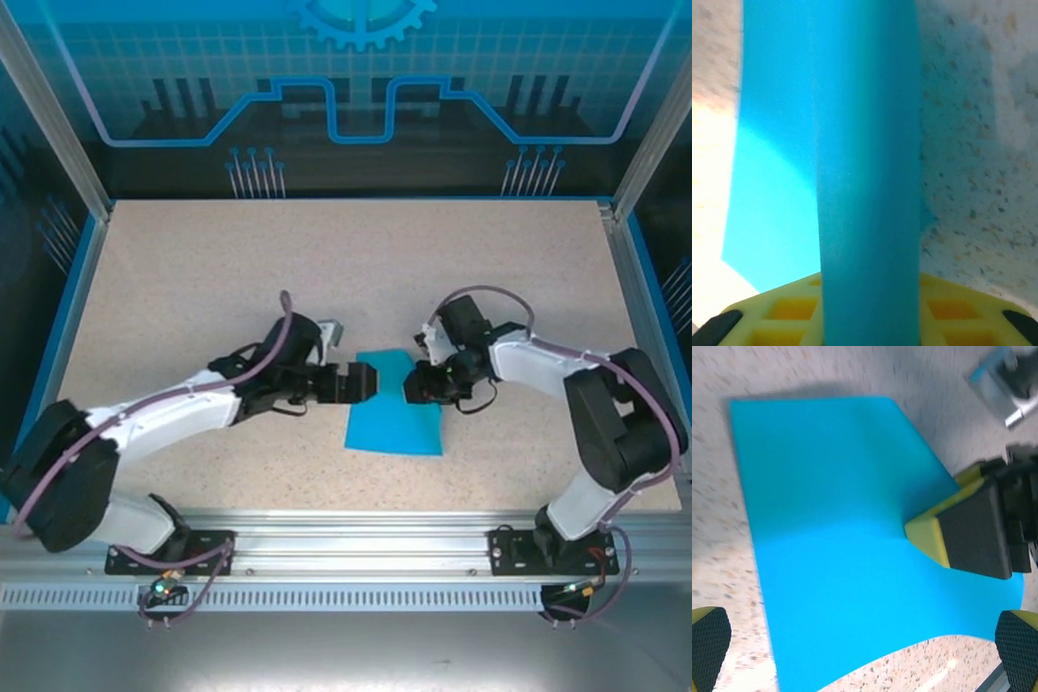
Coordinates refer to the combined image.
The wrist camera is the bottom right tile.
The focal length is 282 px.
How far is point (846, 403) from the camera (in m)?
0.21
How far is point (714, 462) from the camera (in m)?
0.16
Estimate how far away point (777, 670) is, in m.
0.17
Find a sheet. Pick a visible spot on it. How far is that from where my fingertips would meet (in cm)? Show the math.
Where the fingertips would meet: pixel (862, 621), depth ≈ 9.3 cm
Sheet: pixel (837, 555), depth ≈ 19.8 cm
Forward = object depth - fingertip depth = 19.8 - 9.3 = 10.5 cm
Right of the fingertips ≈ -1.6 cm
Down from the fingertips ≈ -0.8 cm
Total distance = sqrt(forward^2 + right^2 + down^2) = sqrt(10.5^2 + (-1.6)^2 + (-0.8)^2) = 10.7 cm
